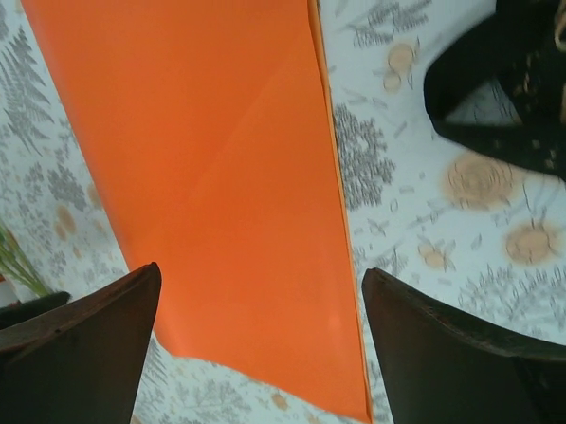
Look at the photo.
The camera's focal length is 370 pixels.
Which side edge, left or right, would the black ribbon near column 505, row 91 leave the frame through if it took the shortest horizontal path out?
Right.
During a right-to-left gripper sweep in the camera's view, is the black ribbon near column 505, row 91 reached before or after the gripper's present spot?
Before.
